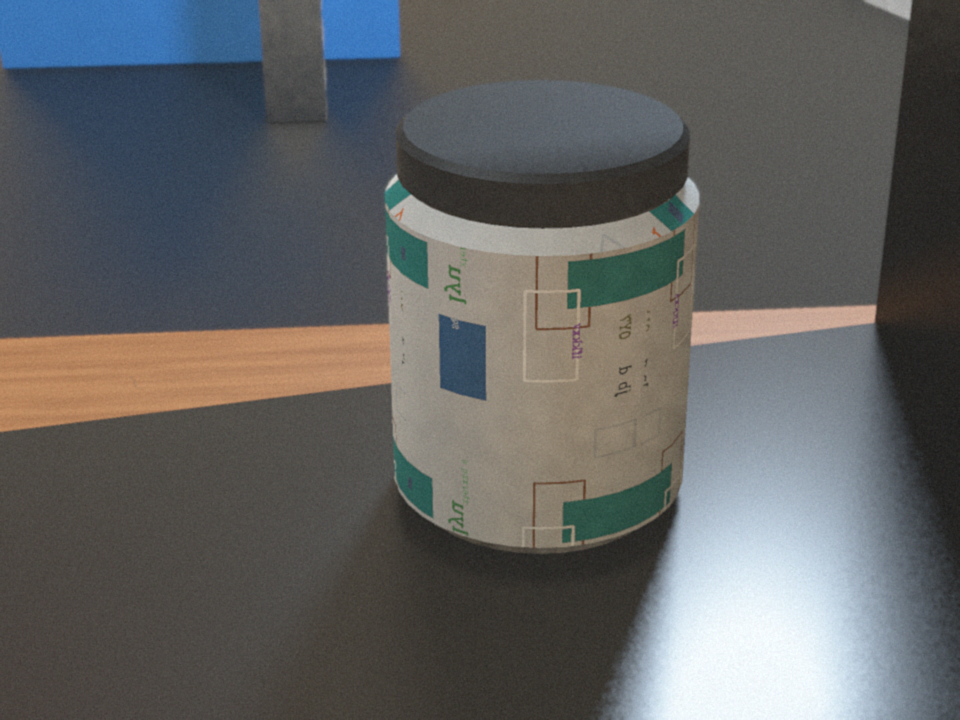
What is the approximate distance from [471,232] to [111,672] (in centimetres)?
14.4

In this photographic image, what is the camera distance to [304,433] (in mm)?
527

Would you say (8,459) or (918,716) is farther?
(8,459)

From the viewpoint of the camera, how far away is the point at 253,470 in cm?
50.7

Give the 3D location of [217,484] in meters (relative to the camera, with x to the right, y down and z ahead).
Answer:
(-0.079, 0.038, 0.500)

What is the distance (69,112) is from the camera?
10.433 ft

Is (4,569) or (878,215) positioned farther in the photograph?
(878,215)

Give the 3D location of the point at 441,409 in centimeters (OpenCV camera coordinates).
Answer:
(-1.0, 1.3, 44.9)

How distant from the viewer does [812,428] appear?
528mm

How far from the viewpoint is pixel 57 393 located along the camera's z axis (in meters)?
0.581

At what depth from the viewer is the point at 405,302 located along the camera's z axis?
17.60 inches

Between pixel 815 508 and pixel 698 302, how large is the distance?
194.1 centimetres

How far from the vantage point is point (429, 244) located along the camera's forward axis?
0.429 meters

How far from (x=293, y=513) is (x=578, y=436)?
9.5cm

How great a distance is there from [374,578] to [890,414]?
18.6 cm

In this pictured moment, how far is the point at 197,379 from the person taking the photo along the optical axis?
1.936 ft

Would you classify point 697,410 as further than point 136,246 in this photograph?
No

